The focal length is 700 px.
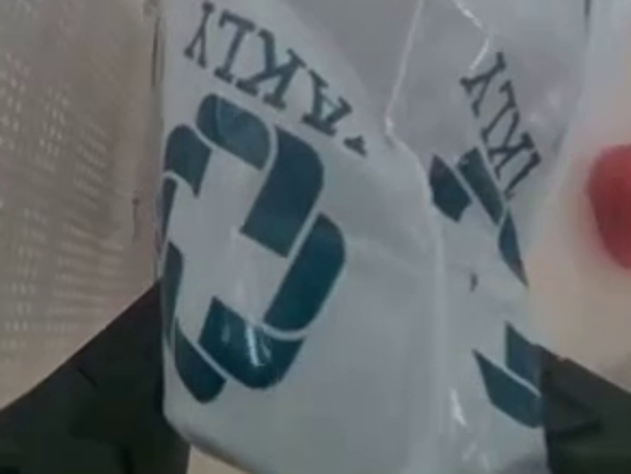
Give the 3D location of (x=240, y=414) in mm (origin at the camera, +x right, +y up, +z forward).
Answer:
(-8, -18, 72)

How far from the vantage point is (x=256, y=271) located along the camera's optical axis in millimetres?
73

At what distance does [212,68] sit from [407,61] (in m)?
0.021

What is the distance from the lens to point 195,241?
0.242ft

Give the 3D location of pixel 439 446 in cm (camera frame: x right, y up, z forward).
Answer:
(1.1, -2.0, 7.1)

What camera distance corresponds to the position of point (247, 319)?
7.2cm

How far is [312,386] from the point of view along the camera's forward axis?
0.072 m

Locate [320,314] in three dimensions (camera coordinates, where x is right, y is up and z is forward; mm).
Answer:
(0, -8, 73)

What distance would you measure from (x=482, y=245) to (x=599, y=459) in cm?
2.6

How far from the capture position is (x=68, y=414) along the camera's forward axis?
6.3 centimetres

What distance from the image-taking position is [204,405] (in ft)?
0.235

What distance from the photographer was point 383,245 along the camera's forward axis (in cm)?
7.4

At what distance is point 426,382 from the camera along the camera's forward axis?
0.236 feet

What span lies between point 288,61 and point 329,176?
13 millimetres

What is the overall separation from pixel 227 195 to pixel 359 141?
1.5 centimetres

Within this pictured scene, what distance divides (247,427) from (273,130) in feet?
0.100

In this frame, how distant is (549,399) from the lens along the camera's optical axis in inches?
2.82

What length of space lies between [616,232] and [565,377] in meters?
0.198
